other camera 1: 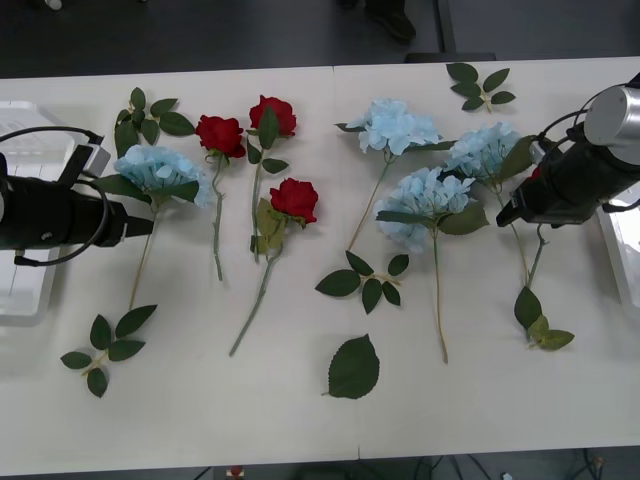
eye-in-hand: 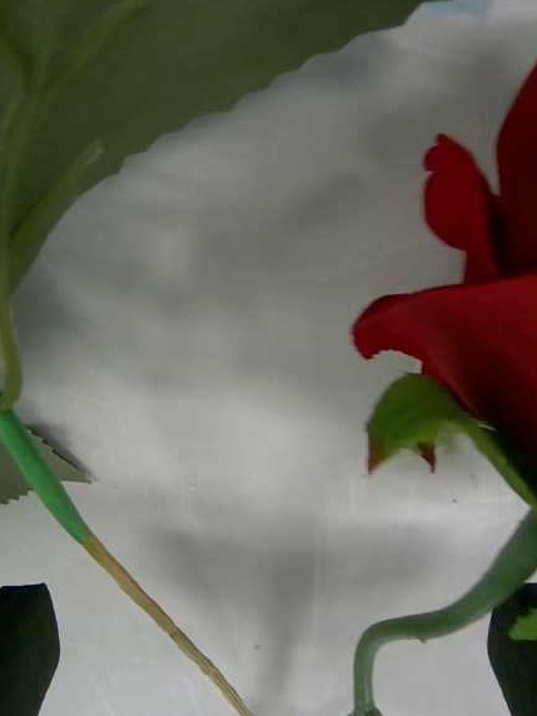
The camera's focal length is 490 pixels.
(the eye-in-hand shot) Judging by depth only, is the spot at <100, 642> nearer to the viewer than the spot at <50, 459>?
no
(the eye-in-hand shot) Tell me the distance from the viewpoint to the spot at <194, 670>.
The spot at <194, 670> sits about 6.3 inches away.
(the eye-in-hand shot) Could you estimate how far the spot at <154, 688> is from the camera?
Maybe 6.6 inches.
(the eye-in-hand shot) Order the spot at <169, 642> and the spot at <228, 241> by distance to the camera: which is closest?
The spot at <228, 241> is closest.
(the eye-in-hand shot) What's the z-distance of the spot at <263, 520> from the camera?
About 5.0 inches.
